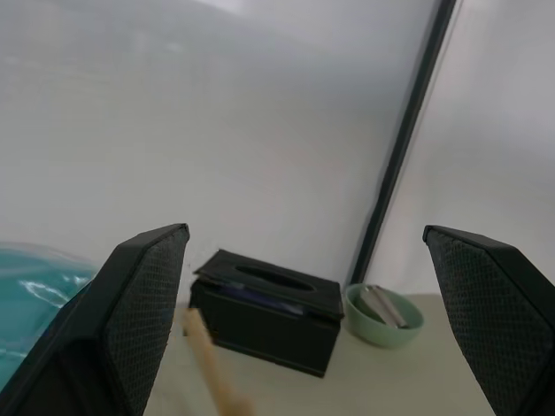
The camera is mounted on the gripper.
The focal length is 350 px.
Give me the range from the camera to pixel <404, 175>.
90.2 centimetres.
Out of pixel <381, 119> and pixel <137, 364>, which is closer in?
Pixel <137, 364>.
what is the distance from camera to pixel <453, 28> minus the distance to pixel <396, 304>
19.3 centimetres.
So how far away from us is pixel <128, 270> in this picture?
6.9 centimetres.
